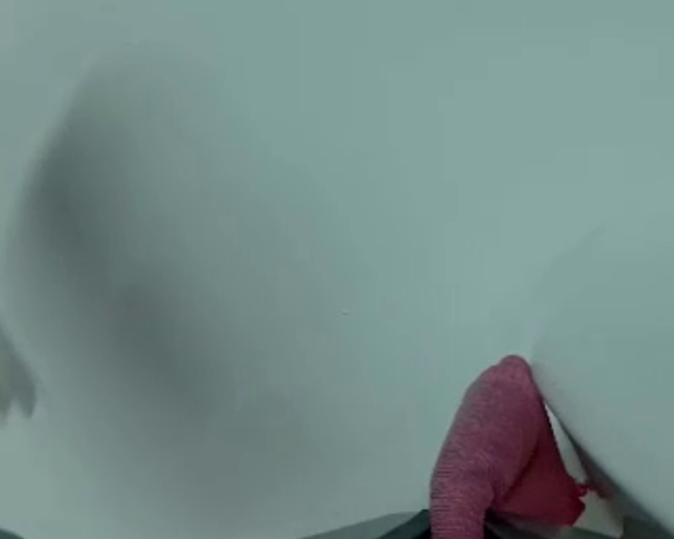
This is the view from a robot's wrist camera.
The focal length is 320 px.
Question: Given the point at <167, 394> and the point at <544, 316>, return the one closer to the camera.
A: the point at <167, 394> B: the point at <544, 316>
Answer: B

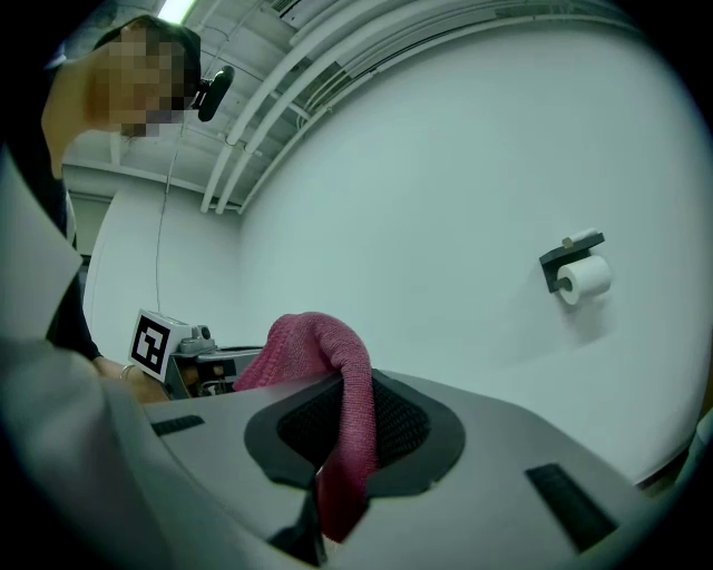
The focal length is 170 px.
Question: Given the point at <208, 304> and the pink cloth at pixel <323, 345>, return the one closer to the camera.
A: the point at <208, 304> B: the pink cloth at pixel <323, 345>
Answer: B

